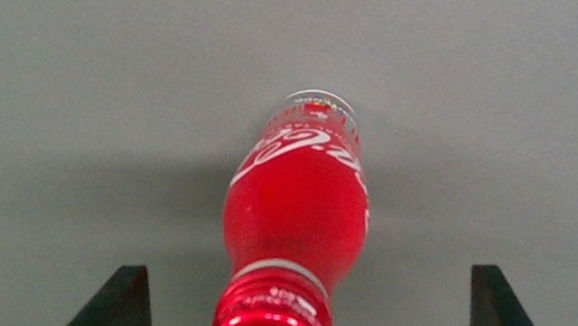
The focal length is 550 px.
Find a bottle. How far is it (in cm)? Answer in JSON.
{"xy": [298, 200], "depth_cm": 16.0}
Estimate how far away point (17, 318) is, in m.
0.317
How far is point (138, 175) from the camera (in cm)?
30.2
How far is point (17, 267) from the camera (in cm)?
31.1
